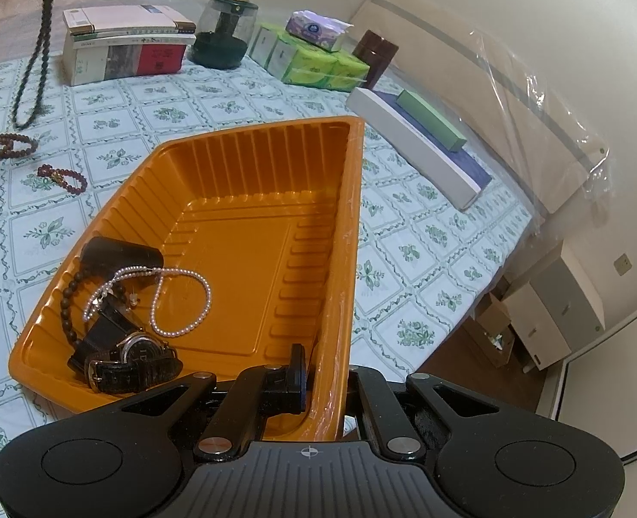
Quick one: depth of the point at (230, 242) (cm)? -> approximately 26.5 centimeters
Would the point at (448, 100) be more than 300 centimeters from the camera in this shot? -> no
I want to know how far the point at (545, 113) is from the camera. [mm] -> approximately 1105 millimeters
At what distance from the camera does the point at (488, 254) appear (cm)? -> approximately 54.4 centimeters
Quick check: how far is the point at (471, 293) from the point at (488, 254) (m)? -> approximately 0.155 meters
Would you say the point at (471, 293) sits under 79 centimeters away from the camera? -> yes
